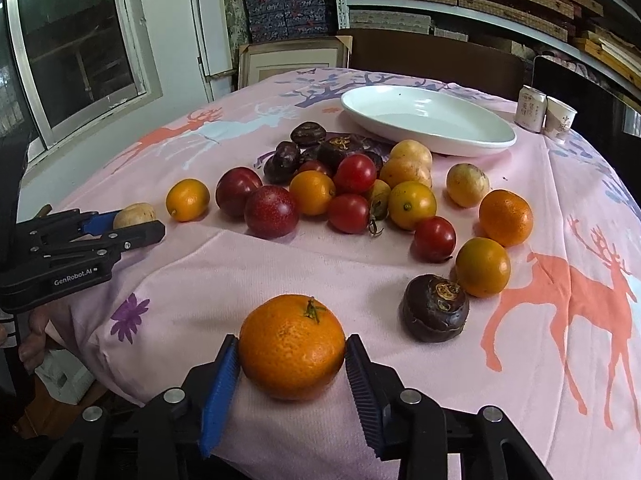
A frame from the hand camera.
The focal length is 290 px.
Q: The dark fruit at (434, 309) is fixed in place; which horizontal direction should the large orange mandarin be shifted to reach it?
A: right
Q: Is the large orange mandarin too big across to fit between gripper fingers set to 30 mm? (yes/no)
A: Yes
